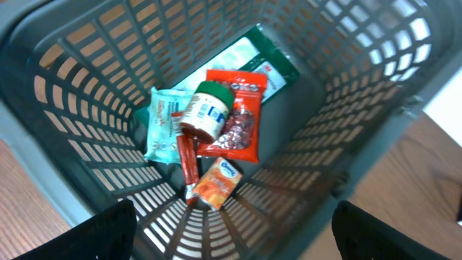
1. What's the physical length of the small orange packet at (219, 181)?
7 cm
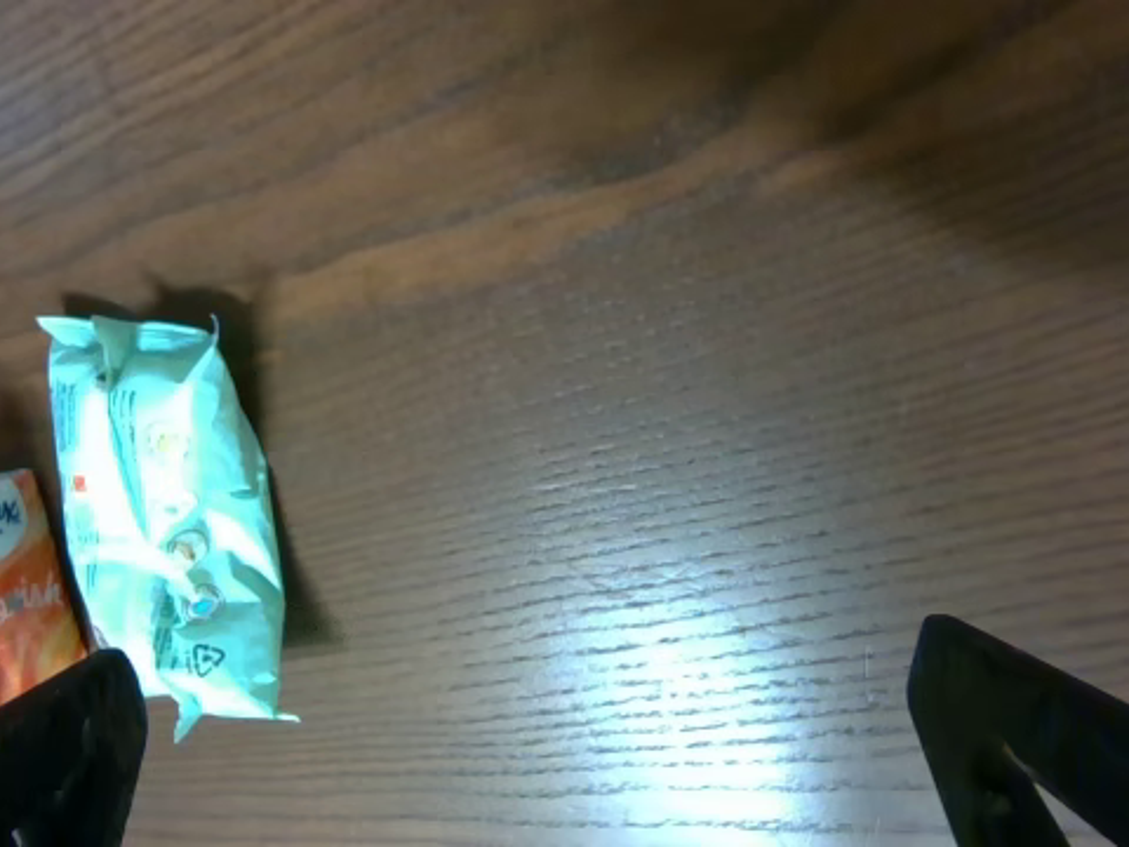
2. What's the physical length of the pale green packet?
12 cm
